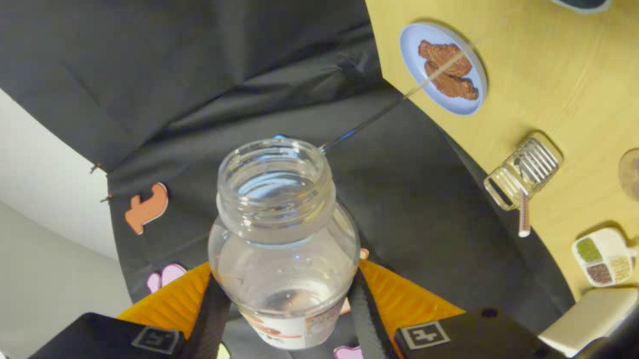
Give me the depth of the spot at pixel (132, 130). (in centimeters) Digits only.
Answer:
103.1
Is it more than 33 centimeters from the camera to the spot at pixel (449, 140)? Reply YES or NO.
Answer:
YES
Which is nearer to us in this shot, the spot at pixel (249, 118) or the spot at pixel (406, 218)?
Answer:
spot at pixel (406, 218)
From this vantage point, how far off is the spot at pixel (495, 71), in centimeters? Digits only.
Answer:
32.7
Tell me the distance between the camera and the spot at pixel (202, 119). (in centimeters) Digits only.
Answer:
104.4
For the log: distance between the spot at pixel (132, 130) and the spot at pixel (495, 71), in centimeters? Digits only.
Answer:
129.5
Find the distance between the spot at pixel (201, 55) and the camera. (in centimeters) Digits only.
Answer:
81.9
